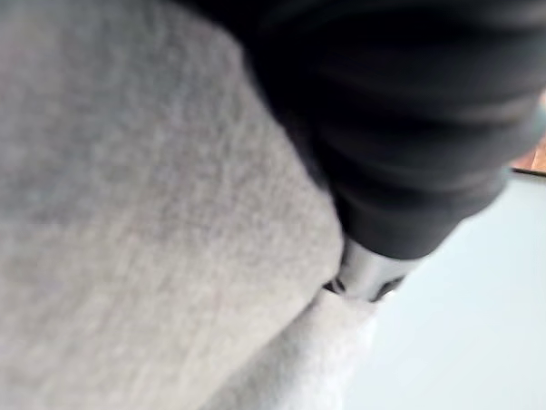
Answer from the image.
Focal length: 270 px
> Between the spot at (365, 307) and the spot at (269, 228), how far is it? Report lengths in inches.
2.0 inches
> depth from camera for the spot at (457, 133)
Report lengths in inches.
1.9 inches
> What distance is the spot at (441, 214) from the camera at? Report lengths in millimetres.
60 millimetres
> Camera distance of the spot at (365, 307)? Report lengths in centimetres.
9.2 centimetres
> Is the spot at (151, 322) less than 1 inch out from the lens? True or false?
False
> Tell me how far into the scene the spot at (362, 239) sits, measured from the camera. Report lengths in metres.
0.073 metres
